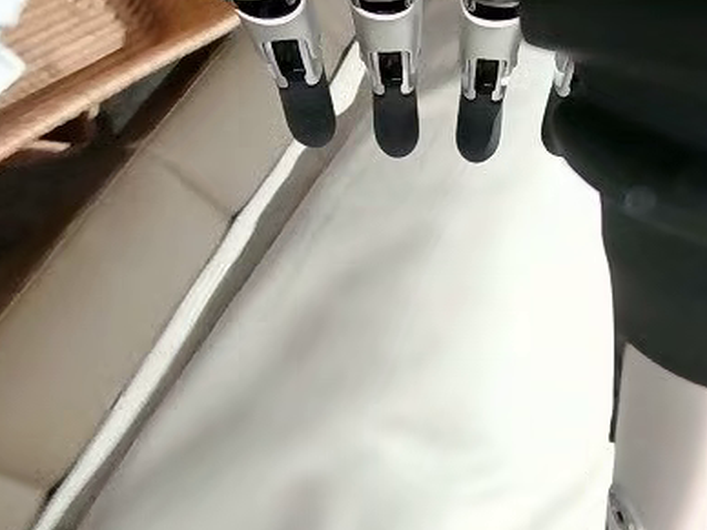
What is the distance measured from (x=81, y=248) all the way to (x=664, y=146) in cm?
43.0

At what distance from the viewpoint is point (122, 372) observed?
403mm

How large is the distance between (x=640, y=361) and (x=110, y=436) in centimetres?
37.5

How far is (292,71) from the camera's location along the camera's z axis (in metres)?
0.15

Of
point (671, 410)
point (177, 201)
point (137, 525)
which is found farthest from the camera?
point (177, 201)

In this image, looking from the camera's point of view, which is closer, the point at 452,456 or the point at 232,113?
the point at 452,456

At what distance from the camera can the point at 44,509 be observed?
1.192ft

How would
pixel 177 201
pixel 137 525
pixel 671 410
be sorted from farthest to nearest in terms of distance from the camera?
1. pixel 177 201
2. pixel 137 525
3. pixel 671 410

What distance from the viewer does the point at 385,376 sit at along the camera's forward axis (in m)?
0.39

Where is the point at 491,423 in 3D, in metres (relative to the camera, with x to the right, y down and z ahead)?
(0.102, 0.116, 0.409)

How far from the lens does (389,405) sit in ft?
1.24

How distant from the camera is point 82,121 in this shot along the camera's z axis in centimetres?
48.4

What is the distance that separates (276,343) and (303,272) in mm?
61

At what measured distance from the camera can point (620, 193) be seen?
6.5cm

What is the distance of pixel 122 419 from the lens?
39.5cm

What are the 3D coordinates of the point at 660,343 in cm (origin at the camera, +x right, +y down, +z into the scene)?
(4.4, 1.1, 7.8)

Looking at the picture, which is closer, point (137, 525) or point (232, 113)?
point (137, 525)

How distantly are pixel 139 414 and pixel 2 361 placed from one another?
0.09 meters

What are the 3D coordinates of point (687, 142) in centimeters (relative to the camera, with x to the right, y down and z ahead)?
(3.6, -1.3, 5.8)

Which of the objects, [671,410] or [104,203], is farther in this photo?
[104,203]

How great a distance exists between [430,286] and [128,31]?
348 mm

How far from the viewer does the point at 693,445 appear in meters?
0.08

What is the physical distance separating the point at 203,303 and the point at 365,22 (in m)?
0.32
